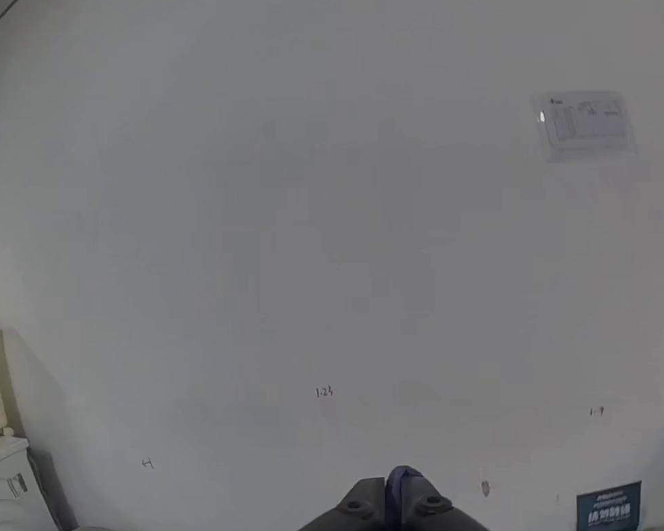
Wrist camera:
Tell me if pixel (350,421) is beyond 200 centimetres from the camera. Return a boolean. false
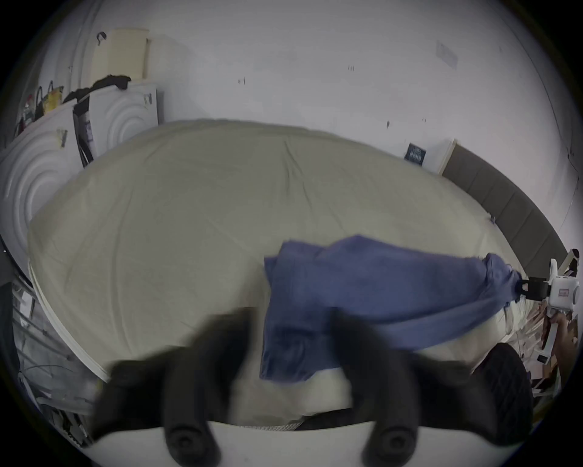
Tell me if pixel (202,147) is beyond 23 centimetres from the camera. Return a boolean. true
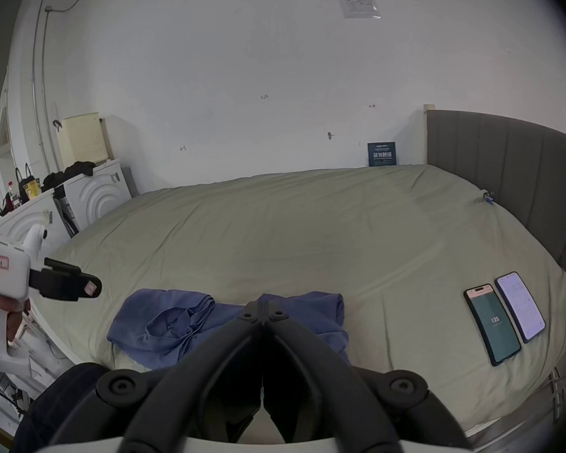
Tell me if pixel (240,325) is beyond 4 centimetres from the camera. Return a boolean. true
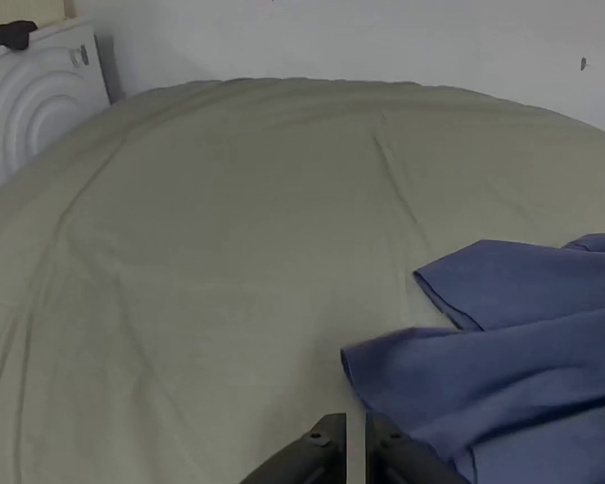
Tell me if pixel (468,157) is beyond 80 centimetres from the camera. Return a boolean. false
